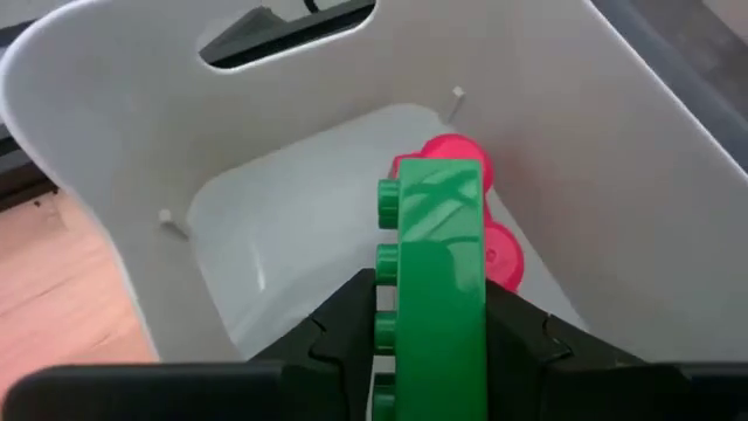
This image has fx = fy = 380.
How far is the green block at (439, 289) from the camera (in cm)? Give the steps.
Actual size ≈ 1.9 cm
Endpoints: (398, 290), (484, 289)
Apparent size = √((484 − 398)² + (290 − 289)²) = 86 px
Depth = focal length × actual size ÷ apparent size = 380 × 1.9 ÷ 86 = 8.4 cm
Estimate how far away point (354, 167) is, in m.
0.16
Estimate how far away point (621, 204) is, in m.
0.12
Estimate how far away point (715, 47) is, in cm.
21.8
